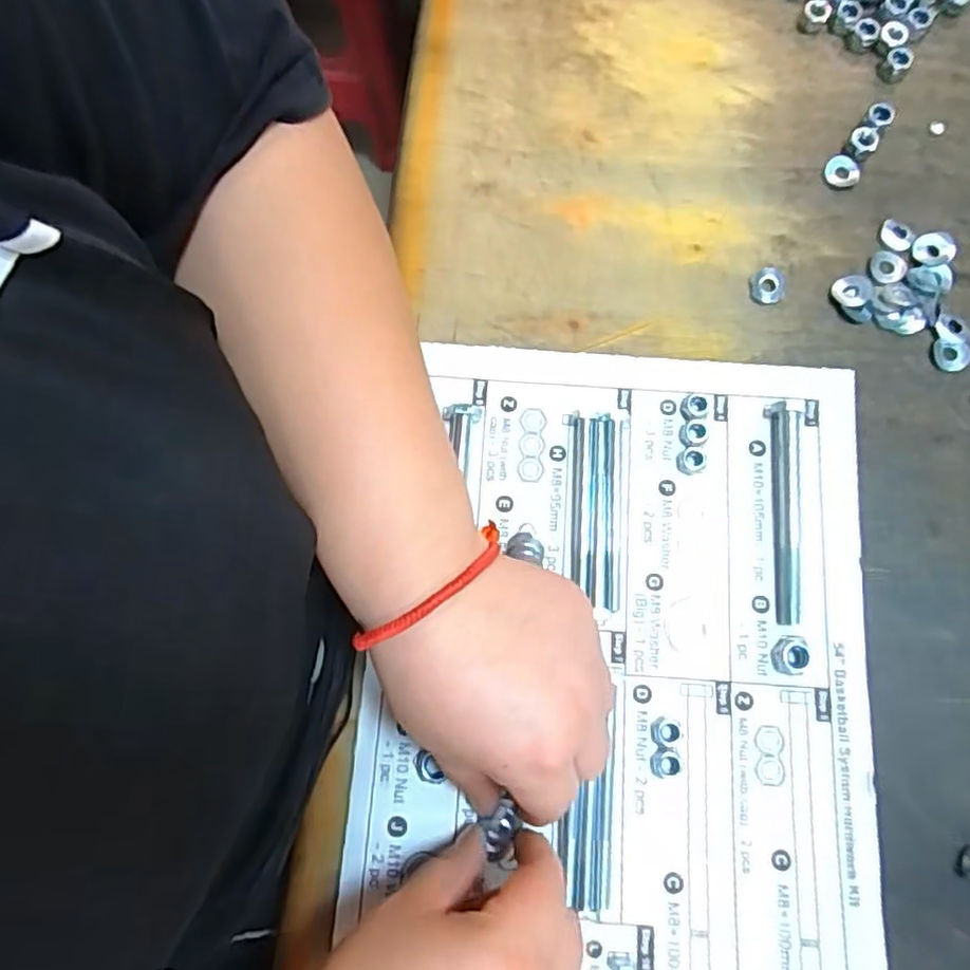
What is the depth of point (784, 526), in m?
0.335
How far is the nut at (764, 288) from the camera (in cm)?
37.9
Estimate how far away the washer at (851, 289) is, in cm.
37.5
